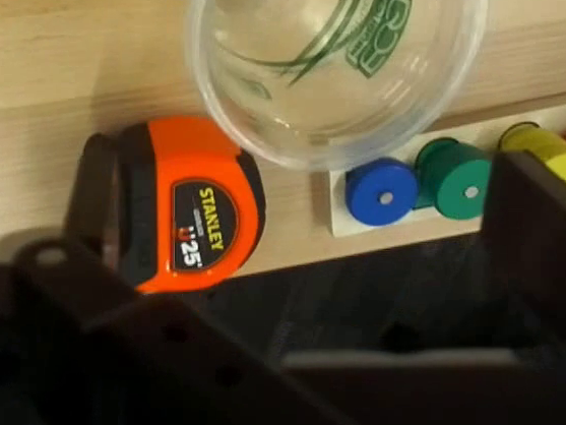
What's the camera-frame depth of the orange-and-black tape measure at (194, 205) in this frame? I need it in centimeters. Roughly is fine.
33 centimeters
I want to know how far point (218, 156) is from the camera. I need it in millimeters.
325 millimeters
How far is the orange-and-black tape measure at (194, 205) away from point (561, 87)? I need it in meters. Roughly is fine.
0.22 meters
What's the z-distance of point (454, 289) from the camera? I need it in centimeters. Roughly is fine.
156 centimeters
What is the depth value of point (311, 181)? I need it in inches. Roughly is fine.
16 inches
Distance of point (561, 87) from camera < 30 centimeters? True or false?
false
